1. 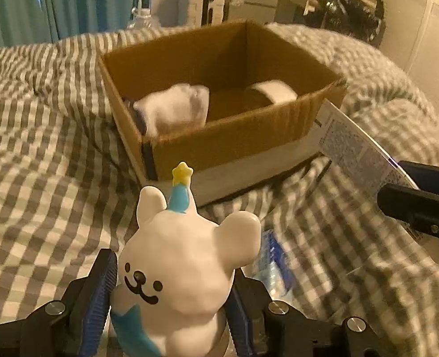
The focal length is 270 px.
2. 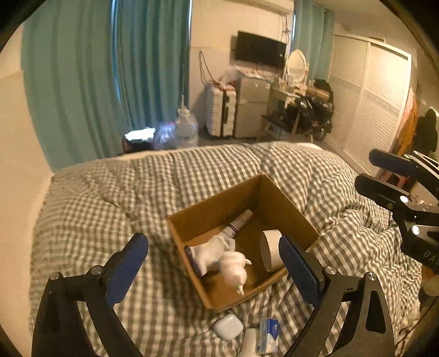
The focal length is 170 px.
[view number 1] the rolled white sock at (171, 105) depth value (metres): 0.265
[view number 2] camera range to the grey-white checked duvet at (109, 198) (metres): 0.409
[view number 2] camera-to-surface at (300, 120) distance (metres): 1.331
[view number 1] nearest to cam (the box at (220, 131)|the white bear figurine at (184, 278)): white bear figurine
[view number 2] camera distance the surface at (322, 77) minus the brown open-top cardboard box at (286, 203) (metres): 1.579
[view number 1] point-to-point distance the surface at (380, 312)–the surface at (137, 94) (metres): 0.357
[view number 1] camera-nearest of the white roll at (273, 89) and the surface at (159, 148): surface at (159, 148)
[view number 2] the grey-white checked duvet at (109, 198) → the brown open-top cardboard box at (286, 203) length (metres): 0.445
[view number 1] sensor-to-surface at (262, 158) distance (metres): 0.247
